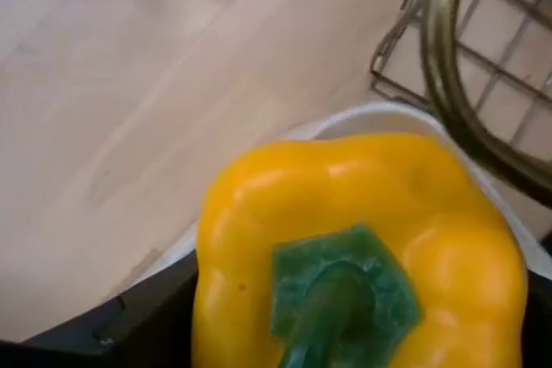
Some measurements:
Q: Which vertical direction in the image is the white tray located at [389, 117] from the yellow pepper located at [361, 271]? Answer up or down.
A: up
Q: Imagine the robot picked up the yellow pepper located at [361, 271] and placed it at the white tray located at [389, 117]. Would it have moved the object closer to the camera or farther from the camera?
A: farther
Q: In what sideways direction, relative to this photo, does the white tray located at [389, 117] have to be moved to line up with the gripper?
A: left
